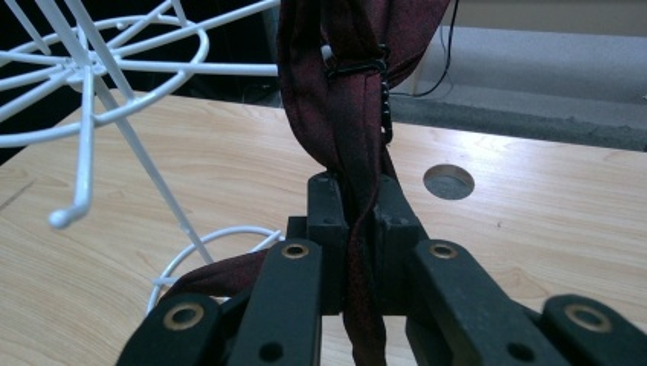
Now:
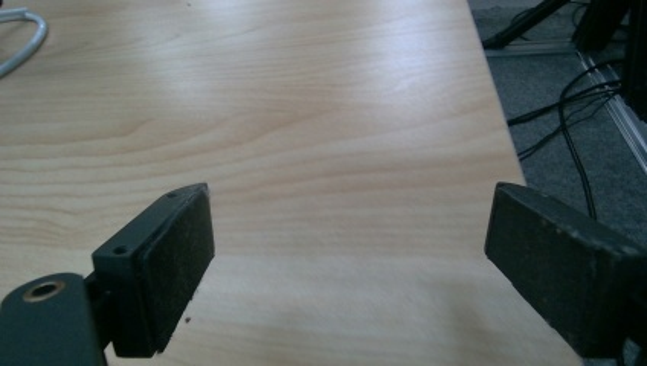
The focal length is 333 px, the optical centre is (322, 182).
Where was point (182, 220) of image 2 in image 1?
on the gripper
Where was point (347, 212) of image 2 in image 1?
out of view
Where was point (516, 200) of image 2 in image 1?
on the gripper
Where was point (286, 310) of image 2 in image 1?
out of view
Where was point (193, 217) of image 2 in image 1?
on the gripper
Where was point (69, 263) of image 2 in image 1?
out of view
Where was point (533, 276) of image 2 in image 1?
on the gripper
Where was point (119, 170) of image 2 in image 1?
out of view
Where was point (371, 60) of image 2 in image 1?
out of view
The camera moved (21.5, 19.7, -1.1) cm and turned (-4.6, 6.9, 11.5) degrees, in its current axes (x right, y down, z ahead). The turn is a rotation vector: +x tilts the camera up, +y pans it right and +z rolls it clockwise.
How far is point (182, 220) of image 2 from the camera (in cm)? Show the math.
In image 1: it moves with the camera, so can't triangulate
Estimated depth ≈ 7.9 cm
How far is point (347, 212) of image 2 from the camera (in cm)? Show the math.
In image 1: out of view, so can't triangulate
Estimated depth ≈ 14.4 cm
